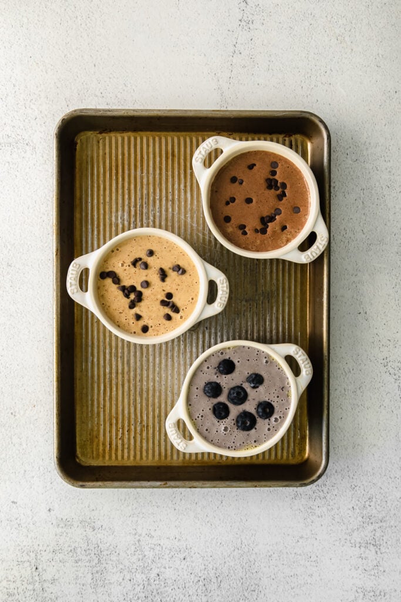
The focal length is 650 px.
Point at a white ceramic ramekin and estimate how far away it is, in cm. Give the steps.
Position in the image: (93, 277)
Edges: (67, 277), (228, 294)
Apparent span = sqrt((228 - 67)^2 + (294 - 277)^2) = 162 px
True span ≈ 13.8 cm
Depth = focal length * true span / apparent span = 650 * 13.8 / 162 = 55.4 cm
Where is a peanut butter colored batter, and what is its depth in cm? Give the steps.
Position in the image: (154, 290)
Edges: (99, 269), (195, 303)
Apparent span = sqrt((195 - 99)^2 + (303 - 269)^2) = 102 px
True span ≈ 8.8 cm
Depth = focal length * true span / apparent span = 650 * 8.8 / 102 = 56.1 cm
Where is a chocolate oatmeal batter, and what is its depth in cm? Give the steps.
Position in the image: (260, 201)
Edges: (240, 154), (279, 248)
Apparent span = sqrt((279 - 240)^2 + (248 - 154)^2) = 102 px
True span ≈ 8.8 cm
Depth = focal length * true span / apparent span = 650 * 8.8 / 102 = 56.1 cm
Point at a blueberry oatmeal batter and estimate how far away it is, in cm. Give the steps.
Position in the image: (239, 397)
Edges: (203, 437), (274, 358)
Apparent span = sqrt((274 - 203)^2 + (437 - 358)^2) = 106 px
True span ≈ 9.1 cm
Depth = focal length * true span / apparent span = 650 * 9.1 / 106 = 55.8 cm
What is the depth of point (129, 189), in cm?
58.4
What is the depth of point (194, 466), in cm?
58.9
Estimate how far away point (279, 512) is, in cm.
61.2
